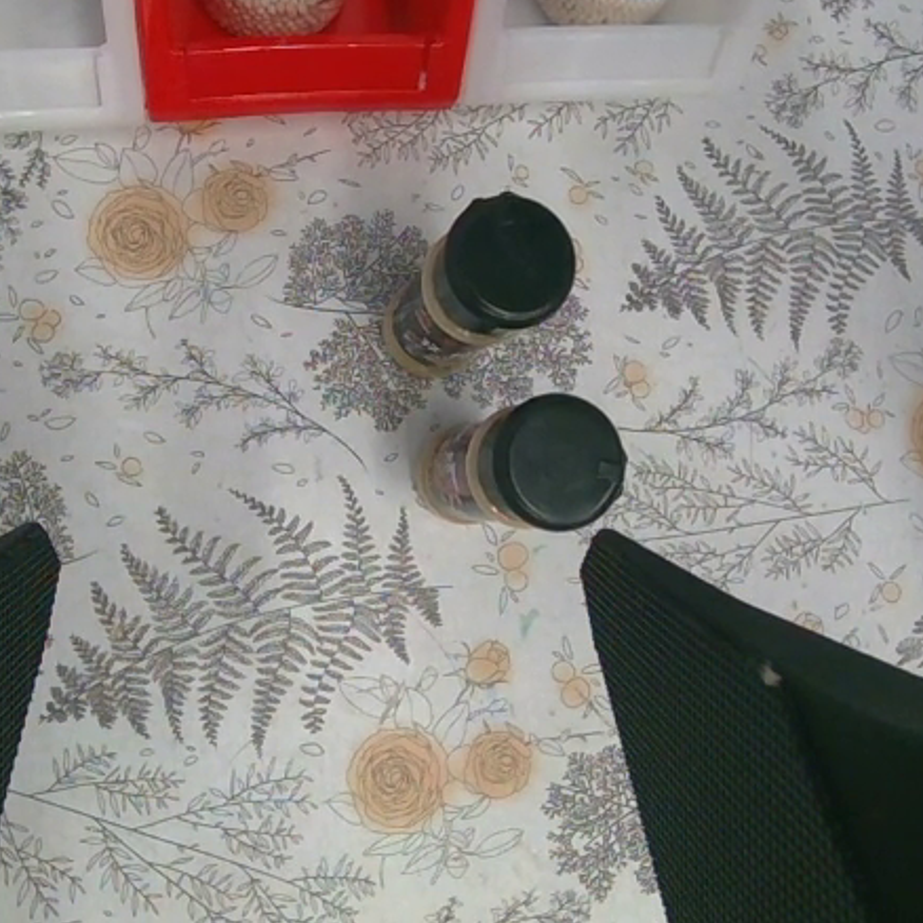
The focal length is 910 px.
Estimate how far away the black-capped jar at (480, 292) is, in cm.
27.1
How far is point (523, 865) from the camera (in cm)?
35.8
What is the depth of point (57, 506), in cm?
34.6
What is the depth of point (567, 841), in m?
0.361
